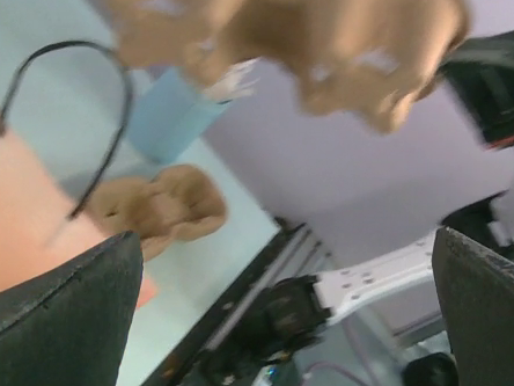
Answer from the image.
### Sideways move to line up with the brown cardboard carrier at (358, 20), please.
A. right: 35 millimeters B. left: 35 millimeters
A.

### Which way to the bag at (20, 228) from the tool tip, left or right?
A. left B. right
A.

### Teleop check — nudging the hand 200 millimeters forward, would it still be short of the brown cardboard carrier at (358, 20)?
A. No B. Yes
A.

